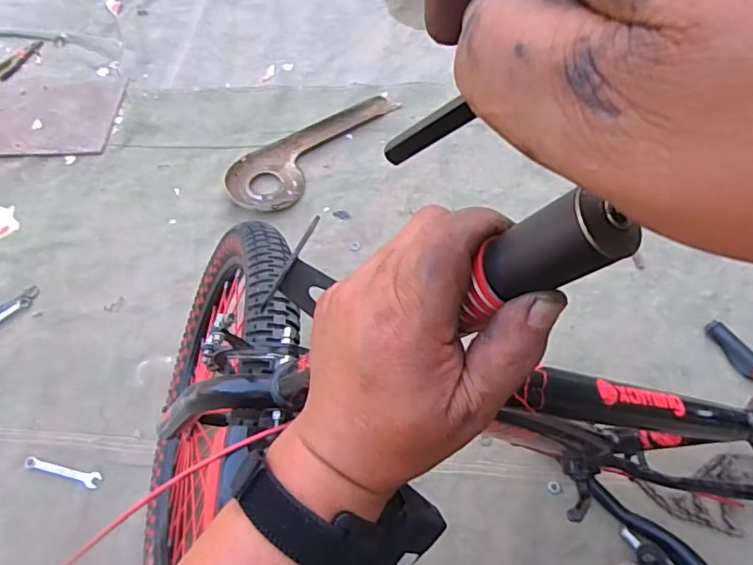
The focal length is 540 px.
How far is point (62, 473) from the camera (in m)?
0.892
